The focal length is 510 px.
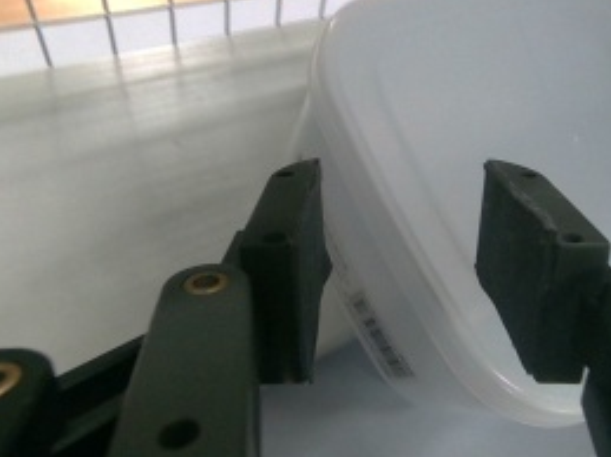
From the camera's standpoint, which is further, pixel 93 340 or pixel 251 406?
pixel 93 340

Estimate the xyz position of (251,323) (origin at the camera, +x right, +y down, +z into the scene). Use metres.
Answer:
(-0.007, 0.013, 0.069)

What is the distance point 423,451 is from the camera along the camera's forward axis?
0.157 m

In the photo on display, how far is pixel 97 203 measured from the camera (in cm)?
17.9

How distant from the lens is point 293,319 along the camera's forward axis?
8.2 centimetres

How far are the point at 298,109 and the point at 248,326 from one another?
0.164m

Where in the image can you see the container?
(527, 111)

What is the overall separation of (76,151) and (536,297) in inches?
6.55

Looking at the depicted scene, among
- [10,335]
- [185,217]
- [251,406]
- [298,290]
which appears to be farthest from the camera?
[185,217]

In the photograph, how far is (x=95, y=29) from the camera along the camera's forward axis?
0.240 meters

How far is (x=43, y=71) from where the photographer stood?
0.216 metres

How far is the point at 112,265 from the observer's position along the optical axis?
166 mm

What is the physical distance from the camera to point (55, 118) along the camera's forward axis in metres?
0.201

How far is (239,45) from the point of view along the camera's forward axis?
241mm

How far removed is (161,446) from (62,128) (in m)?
0.172

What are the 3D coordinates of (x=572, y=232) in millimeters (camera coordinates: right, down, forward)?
(42, 1, 76)

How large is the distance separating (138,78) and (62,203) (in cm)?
6.9

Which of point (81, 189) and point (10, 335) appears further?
point (81, 189)
